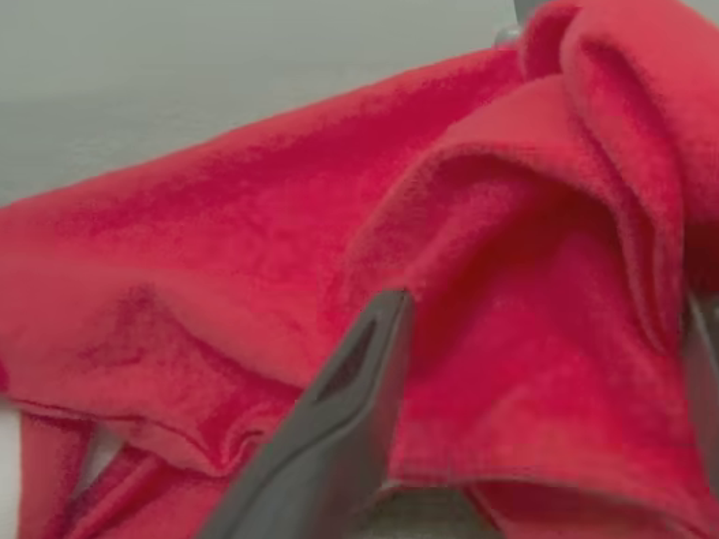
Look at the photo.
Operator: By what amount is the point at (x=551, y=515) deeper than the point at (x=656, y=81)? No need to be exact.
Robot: approximately 3 cm
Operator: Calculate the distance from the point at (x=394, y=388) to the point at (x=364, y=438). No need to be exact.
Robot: approximately 1 cm
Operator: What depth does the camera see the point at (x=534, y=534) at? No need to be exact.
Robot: approximately 11 cm
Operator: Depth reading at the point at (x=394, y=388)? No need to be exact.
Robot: approximately 9 cm
